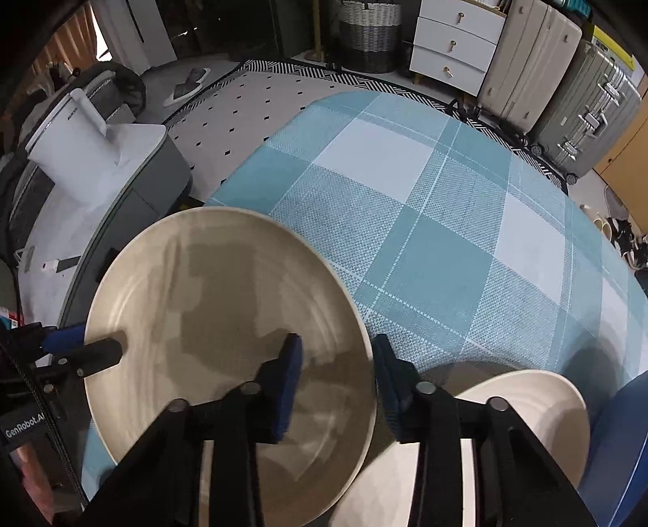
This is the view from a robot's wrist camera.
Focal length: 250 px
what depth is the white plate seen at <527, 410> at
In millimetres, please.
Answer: It's 112 mm away.
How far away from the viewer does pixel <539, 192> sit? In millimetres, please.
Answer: I'd say 164 mm.
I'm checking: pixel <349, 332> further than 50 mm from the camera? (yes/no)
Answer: Yes.
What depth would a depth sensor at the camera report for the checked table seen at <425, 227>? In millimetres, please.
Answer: Somewhere near 151 mm.
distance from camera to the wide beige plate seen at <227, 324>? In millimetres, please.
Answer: About 132 mm.
